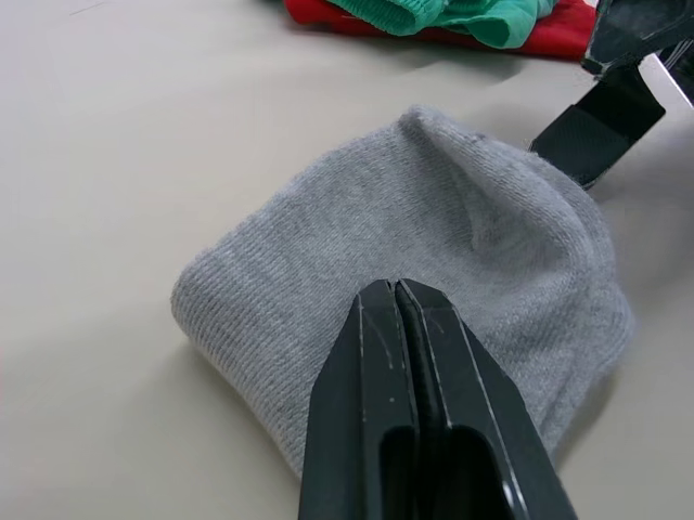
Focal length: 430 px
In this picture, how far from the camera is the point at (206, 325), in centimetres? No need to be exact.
9 cm
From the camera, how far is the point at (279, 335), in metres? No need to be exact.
0.09 m
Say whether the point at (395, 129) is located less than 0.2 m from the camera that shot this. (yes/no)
yes
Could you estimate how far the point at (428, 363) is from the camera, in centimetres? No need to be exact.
7 cm
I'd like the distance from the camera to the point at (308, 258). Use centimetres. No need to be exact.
10 cm
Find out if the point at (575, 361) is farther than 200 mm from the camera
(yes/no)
no
